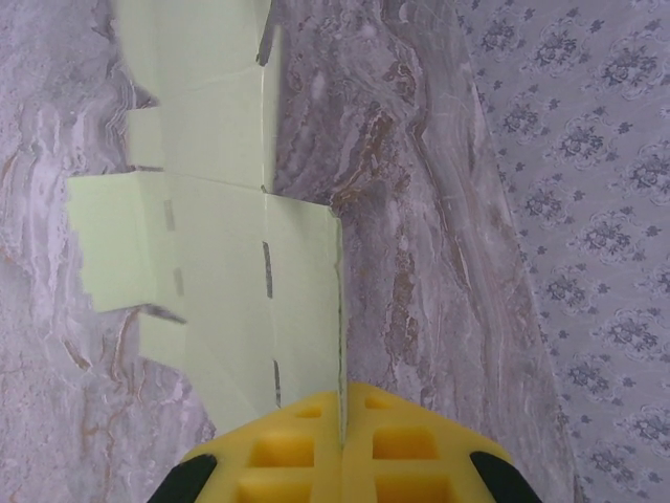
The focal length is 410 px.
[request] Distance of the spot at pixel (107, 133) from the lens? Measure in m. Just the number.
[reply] 0.312
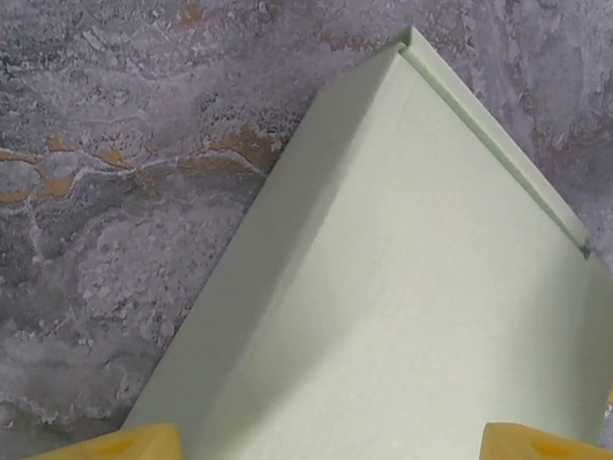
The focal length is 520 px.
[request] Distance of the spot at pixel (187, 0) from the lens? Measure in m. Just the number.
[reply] 0.150
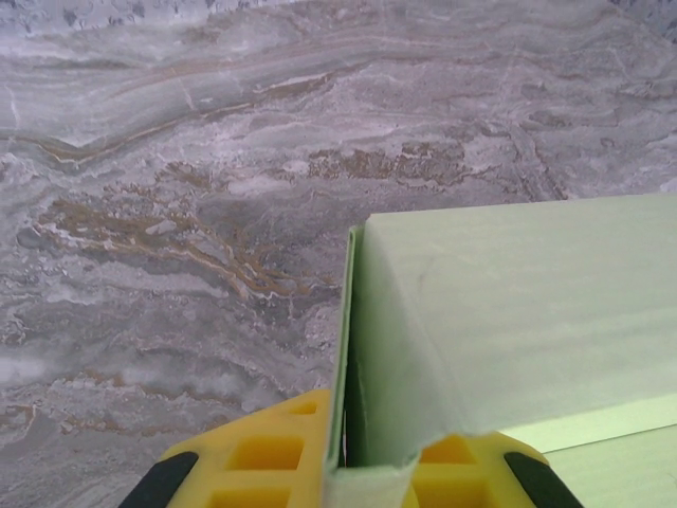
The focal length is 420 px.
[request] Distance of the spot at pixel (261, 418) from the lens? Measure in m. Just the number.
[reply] 0.074
